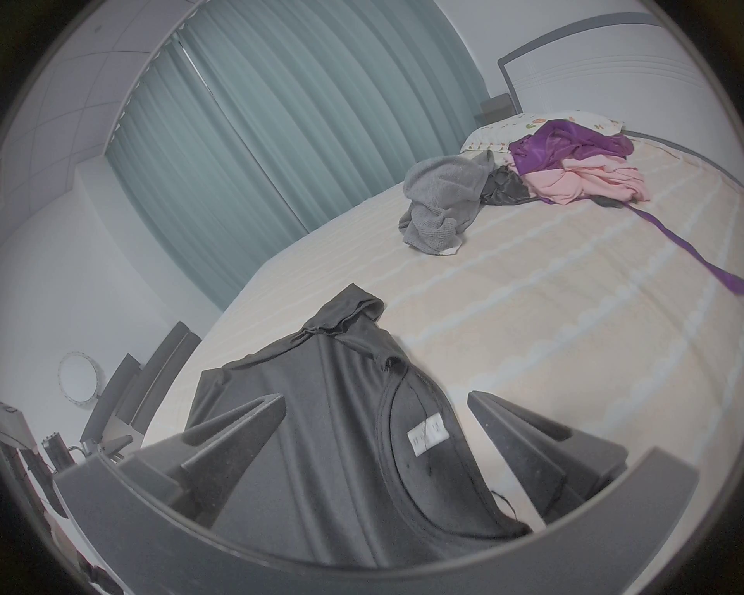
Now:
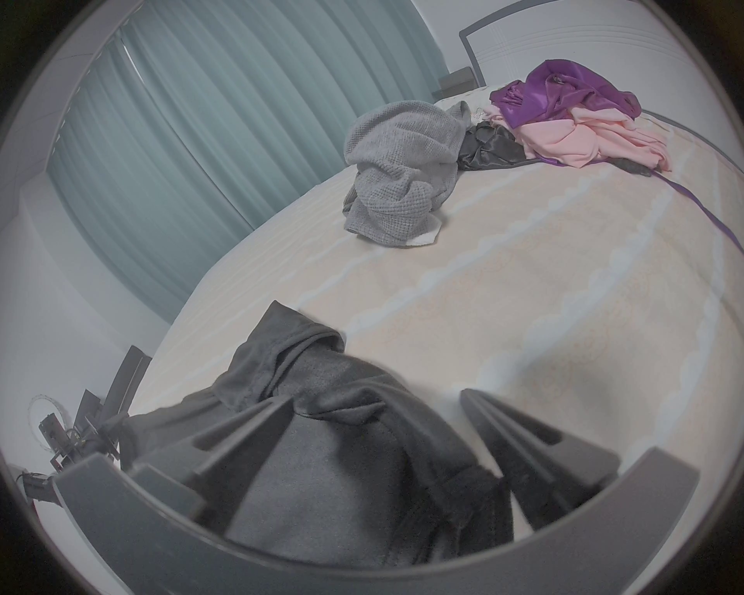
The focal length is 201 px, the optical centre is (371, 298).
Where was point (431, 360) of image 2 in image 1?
[445, 304]
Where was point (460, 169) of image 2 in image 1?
[482, 203]
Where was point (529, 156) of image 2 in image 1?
[531, 195]
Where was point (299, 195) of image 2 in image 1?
[352, 205]
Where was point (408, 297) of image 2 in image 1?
[438, 279]
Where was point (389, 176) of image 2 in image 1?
[432, 213]
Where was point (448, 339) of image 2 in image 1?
[454, 296]
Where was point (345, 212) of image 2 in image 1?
[401, 228]
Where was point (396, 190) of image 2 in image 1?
[436, 223]
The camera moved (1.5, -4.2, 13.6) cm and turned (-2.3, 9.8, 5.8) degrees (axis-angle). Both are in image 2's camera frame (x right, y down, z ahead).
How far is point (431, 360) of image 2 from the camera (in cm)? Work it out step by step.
Same point in image 1: (445, 304)
Lens distortion: small
Corrected for the turn = (445, 304) rotated by (2.3, -9.8, -5.8) degrees = (408, 290)
Parallax in y = 290 - 360 = -70 px
Pixels from centre = 290 - 298 = -8 px
Depth = (focal length * move down - pixels from centre * move ahead) / parallax = (201 * (-4.2) - (-8) * 13.6) / (-70) = (-844.2 - (-108.8)) / (-70) = -735.4 / (-70) = 10.5 cm
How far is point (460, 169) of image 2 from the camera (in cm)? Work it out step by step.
Same point in image 1: (482, 203)
Lens distortion: too large to triangulate
Estimated depth ~ 24.5 cm
